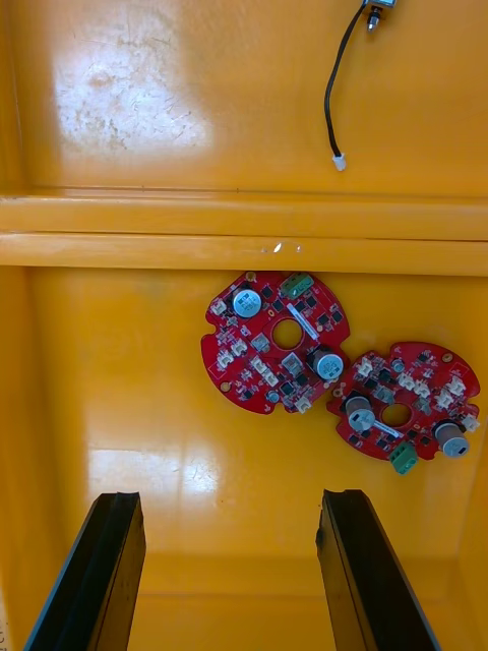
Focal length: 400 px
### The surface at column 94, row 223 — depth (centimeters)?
About 17.5cm from the camera.

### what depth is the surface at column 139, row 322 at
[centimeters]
Maybe 25.3cm.

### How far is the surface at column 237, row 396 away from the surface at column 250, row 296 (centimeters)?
It's about 6.8cm.

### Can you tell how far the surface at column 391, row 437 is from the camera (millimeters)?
It's about 271mm away.

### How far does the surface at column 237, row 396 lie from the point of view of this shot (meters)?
The depth is 0.255m.

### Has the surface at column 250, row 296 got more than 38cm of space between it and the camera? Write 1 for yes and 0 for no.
0

